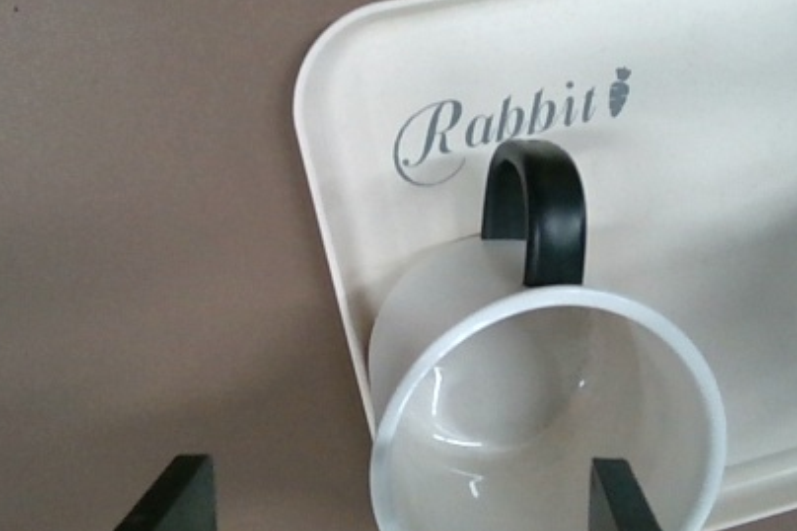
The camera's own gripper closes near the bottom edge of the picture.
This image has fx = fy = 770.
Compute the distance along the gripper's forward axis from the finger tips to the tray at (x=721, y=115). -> around 12 centimeters
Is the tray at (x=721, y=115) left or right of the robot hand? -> right
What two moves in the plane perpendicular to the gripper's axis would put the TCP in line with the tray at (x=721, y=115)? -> right by 11 centimeters; up by 9 centimeters
